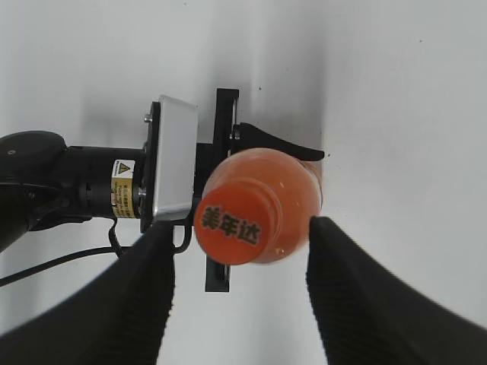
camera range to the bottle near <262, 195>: 13.2 centimetres
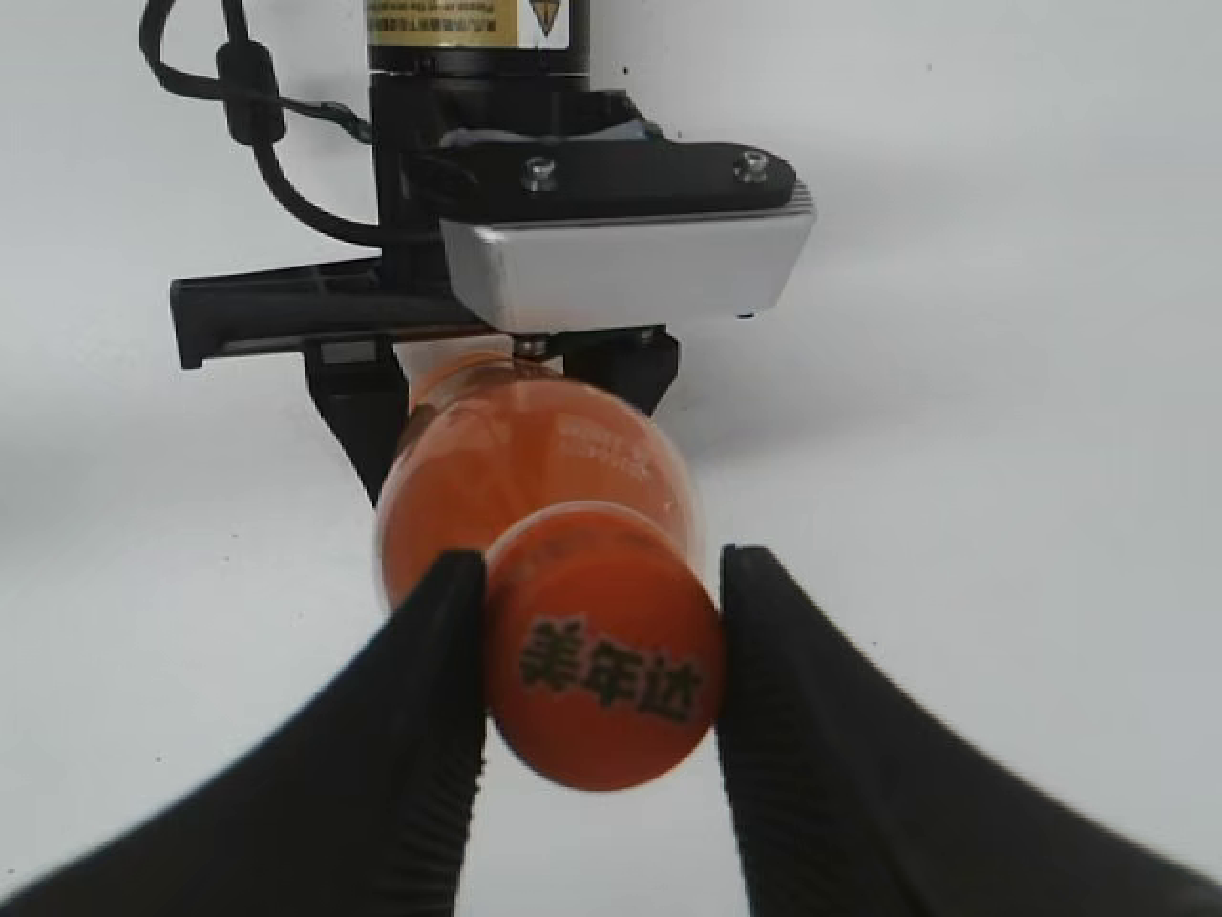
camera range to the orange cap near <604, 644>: 10.4 centimetres
